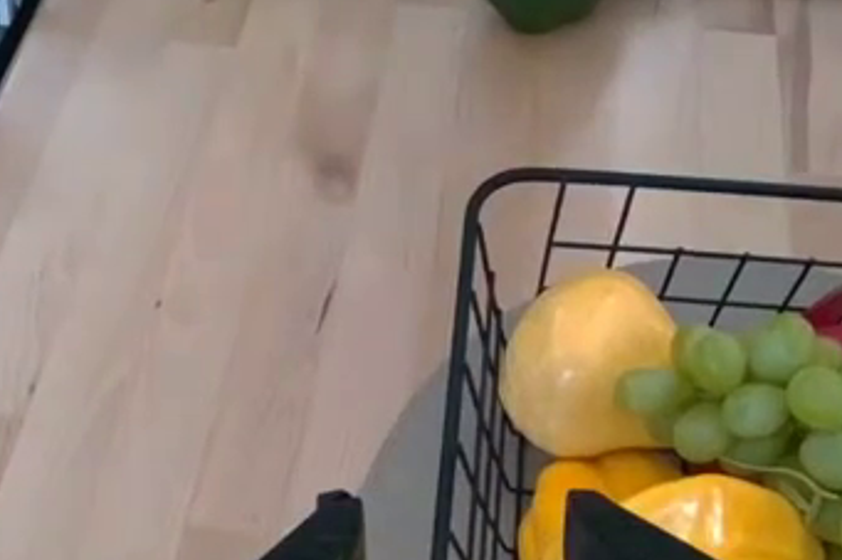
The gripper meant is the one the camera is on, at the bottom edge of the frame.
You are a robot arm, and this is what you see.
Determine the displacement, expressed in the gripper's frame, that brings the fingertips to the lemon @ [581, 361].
2.4 inches right; 1.4 inches down; 7.3 inches forward
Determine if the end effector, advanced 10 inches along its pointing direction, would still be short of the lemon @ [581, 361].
No
